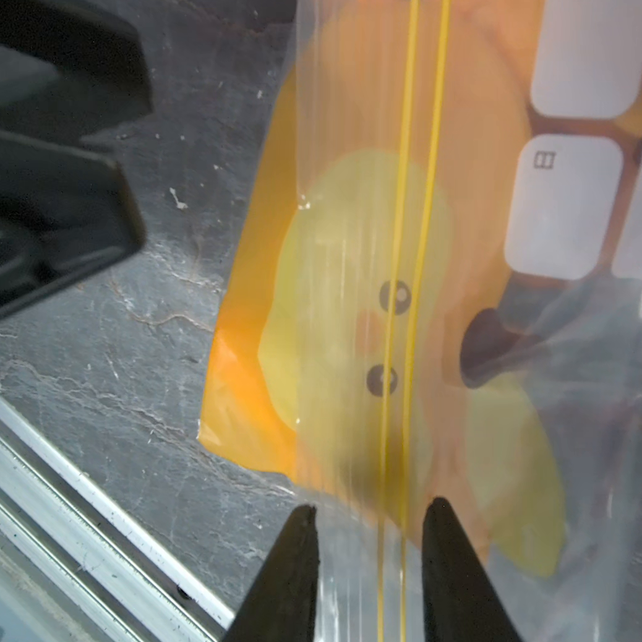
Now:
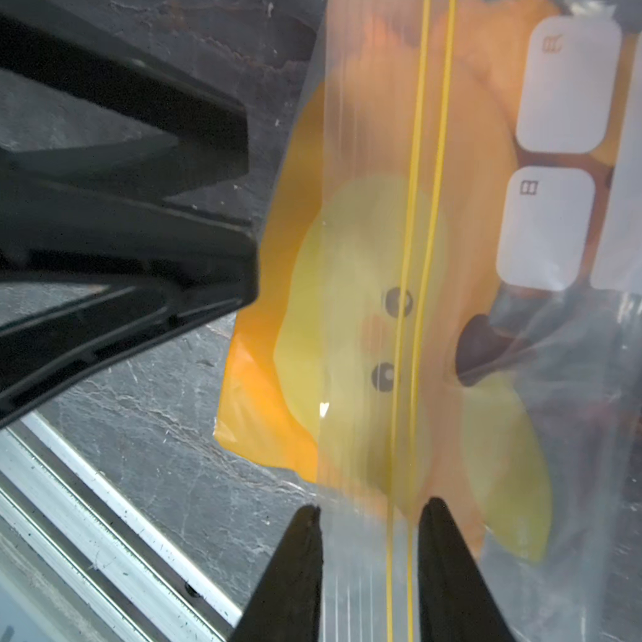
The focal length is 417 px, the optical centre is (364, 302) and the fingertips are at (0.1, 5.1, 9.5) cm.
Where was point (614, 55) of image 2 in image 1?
out of view
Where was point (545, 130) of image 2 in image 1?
[565, 90]
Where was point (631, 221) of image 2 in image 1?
out of view
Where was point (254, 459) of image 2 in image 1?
[242, 463]
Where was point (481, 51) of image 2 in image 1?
[488, 1]
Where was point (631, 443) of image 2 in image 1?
out of view
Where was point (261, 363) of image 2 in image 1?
[245, 362]
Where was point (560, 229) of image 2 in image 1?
[579, 208]
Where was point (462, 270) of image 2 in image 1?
[466, 258]
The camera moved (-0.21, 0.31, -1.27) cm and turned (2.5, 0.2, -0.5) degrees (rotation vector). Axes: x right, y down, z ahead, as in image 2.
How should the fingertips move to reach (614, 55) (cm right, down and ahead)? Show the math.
Same point in image 1: out of view, so can't triangulate
Depth ~ 11.0 cm
Right of the camera ~ 6.6 cm
Down from the camera ~ -6.1 cm
Offset = (right, down, depth) - fingertips = (6.6, -6.1, 11.0) - (0.1, 5.1, 9.5) = (6.5, -11.2, 1.5) cm
Would the fingertips close on that exact spot? no
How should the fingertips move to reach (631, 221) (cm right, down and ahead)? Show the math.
Same point in image 1: out of view, so can't triangulate
Depth ~ 11.7 cm
Right of the camera ~ 7.5 cm
Down from the camera ~ -2.1 cm
Offset = (right, down, depth) - fingertips = (7.5, -2.1, 11.7) - (0.1, 5.1, 9.5) = (7.4, -7.2, 2.2) cm
Would the fingertips close on that exact spot? no
